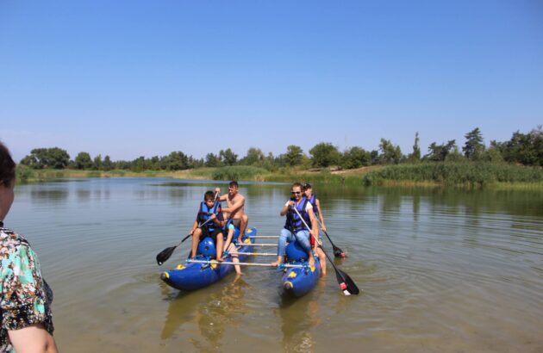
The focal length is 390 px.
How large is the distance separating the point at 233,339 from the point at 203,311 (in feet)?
3.71

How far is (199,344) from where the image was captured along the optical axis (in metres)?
5.07

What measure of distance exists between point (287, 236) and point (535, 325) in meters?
4.21

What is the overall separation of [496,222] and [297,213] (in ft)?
35.8

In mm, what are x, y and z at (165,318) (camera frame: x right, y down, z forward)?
(-1612, 2147, 5914)

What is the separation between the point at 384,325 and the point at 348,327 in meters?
0.56

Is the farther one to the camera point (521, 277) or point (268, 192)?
point (268, 192)

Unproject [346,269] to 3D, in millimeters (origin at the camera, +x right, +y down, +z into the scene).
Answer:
(1690, 2100, 8852)

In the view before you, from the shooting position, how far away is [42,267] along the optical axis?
8.65 m

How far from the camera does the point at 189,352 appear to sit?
4.87 m

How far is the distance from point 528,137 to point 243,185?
48.4 metres

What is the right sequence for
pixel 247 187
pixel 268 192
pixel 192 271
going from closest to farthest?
pixel 192 271 < pixel 268 192 < pixel 247 187

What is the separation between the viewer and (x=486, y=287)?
24.3 feet

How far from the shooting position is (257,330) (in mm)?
5504

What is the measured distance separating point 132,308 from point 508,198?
2558 cm

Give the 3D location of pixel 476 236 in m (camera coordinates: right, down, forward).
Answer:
(6.45, 1.89, 12.30)

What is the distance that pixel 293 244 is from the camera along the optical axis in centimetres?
762

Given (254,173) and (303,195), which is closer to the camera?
(303,195)

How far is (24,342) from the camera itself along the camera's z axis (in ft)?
5.25

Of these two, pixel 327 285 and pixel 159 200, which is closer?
pixel 327 285

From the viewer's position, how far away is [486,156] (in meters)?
50.8

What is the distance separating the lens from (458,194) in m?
28.6

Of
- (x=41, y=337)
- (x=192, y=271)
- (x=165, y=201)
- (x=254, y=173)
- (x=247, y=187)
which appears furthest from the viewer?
(x=254, y=173)
